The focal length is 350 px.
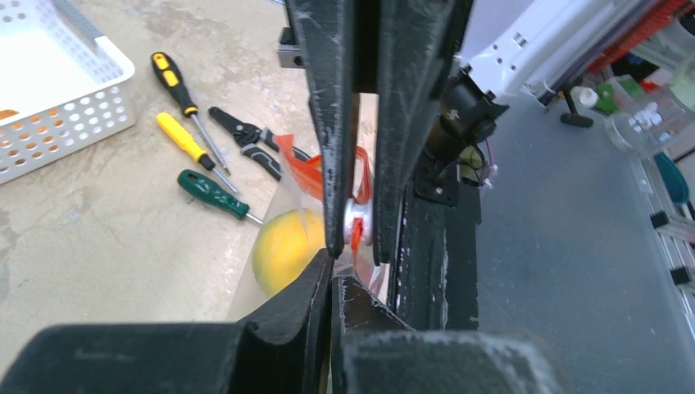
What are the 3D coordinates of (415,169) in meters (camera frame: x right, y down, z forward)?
(0.096, -0.044, 0.534)

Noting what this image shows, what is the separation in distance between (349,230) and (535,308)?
0.470 m

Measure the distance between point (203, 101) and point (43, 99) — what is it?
0.175m

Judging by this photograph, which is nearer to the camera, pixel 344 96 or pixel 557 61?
pixel 344 96

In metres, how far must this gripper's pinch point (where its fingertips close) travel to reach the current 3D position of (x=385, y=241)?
0.042

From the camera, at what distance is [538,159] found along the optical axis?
0.649 meters

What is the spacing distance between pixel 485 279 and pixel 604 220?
31.4 centimetres

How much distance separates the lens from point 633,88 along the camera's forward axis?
0.834 meters

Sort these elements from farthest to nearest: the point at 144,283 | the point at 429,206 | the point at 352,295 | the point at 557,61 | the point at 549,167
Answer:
the point at 557,61, the point at 549,167, the point at 429,206, the point at 144,283, the point at 352,295

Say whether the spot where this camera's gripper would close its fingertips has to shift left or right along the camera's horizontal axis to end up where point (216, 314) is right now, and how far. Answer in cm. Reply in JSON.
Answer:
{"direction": "left", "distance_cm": 13.2}

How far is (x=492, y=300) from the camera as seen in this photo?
0.468 meters

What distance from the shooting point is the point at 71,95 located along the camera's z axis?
33.9 cm

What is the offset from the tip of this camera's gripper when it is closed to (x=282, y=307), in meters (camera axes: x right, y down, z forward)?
(-0.010, 0.002, -0.062)

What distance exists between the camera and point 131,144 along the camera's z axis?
42.1 cm

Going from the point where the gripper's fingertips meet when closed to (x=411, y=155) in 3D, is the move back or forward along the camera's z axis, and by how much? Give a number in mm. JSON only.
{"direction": "back", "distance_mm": 35}

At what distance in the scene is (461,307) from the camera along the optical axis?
1.470ft

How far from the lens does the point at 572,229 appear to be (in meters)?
0.587

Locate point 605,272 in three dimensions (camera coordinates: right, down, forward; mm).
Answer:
(406, 119, 561)

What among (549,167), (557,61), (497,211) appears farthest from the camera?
(557,61)

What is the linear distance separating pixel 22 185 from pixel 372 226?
428mm

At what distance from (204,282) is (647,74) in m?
1.412

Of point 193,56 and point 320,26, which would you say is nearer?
point 320,26

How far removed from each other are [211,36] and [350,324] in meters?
0.594

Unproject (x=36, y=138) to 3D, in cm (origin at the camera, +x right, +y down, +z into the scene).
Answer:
(-31.0, -5.9, 34.3)

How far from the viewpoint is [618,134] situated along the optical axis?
747mm

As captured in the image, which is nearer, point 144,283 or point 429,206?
point 144,283

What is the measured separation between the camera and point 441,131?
512mm
